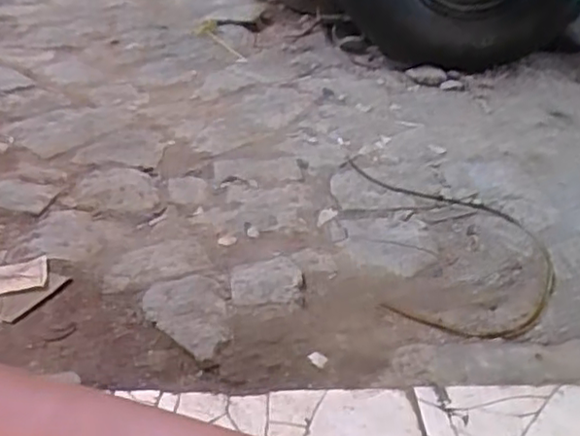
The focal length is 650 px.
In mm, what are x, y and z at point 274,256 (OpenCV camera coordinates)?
(-26, 64, 1071)

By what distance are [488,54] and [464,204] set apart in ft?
1.492

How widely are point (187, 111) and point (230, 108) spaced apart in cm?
9.8

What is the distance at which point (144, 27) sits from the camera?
1779 mm

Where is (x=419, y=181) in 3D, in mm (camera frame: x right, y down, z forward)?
(249, -70, 1253)

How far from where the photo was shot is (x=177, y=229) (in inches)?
43.73

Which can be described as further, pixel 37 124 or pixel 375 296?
pixel 37 124

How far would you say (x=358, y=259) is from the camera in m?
1.073

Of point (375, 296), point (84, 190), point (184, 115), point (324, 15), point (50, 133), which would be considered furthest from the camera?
point (324, 15)

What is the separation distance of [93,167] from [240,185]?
28.6 cm

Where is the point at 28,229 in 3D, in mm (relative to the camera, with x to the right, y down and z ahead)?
(-440, 19, 1077)

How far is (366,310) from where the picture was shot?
980mm

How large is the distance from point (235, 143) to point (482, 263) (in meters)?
0.550

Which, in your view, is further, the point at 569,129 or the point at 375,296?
the point at 569,129

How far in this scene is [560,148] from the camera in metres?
1.308

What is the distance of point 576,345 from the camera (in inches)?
36.25

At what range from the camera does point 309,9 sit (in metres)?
1.647

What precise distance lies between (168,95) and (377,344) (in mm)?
843

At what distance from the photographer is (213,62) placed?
5.212ft

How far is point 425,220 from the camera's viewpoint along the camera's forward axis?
45.42 inches

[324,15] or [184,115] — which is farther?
[324,15]

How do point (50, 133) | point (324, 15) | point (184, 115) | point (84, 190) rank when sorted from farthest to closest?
point (324, 15), point (184, 115), point (50, 133), point (84, 190)

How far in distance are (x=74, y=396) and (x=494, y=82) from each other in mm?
1416
